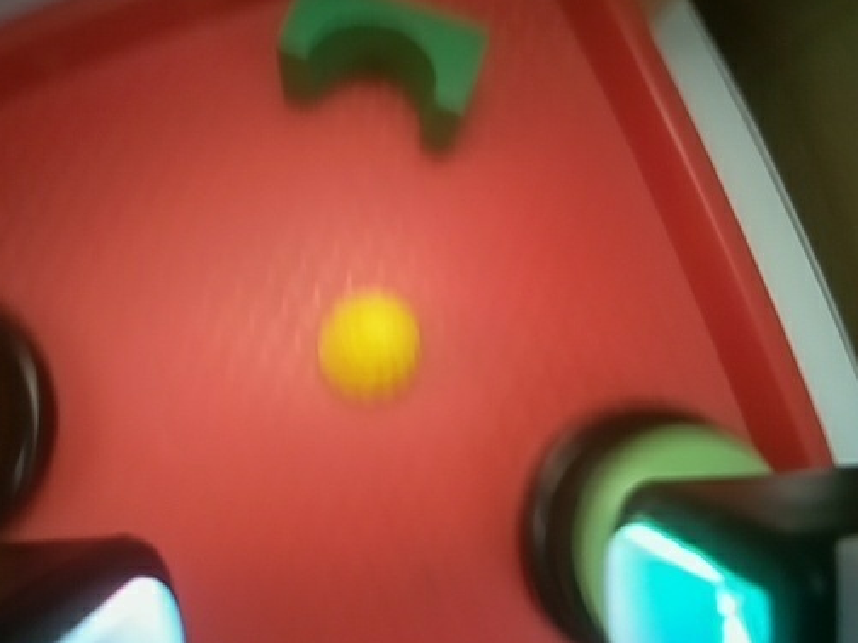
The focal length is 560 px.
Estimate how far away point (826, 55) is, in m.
0.188
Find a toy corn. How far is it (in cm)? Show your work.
Location: (370, 342)
Opposite edges: (370, 291), (370, 398)
Span in pixels = 398 - 291 = 107 px
Real span ≈ 3.2 cm
Distance = focal length × real span / span in pixels = 560 × 3.2 / 107 = 16.7 cm
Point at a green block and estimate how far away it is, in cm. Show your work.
Location: (377, 55)
Opposite edges: (282, 24), (470, 92)
Span in pixels = √((470 - 282)² + (92 - 24)²) = 200 px
Real span ≈ 6.1 cm
Distance = focal length × real span / span in pixels = 560 × 6.1 / 200 = 17.1 cm
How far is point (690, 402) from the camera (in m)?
0.197
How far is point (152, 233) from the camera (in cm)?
18.4
